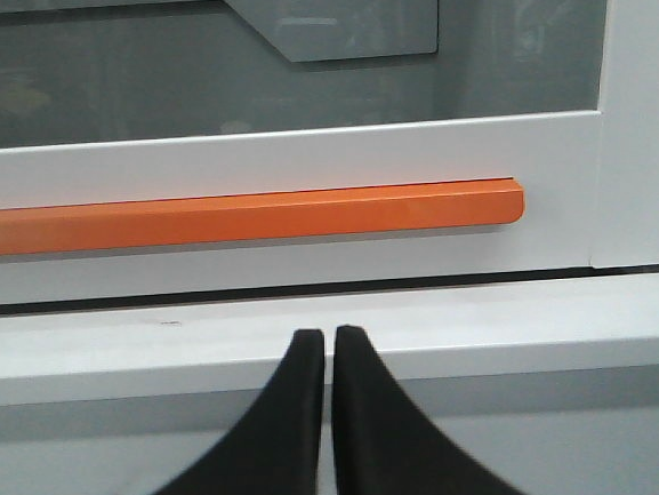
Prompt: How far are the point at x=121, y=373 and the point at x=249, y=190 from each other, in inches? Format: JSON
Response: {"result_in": 5.2}

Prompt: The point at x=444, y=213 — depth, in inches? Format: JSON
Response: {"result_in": 13.9}

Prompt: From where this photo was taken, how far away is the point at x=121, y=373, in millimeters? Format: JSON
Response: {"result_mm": 329}

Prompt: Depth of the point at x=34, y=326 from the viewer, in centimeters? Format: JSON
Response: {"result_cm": 36.9}

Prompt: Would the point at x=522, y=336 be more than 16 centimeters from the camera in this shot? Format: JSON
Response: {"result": true}

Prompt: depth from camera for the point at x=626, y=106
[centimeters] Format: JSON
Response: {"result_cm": 34.9}

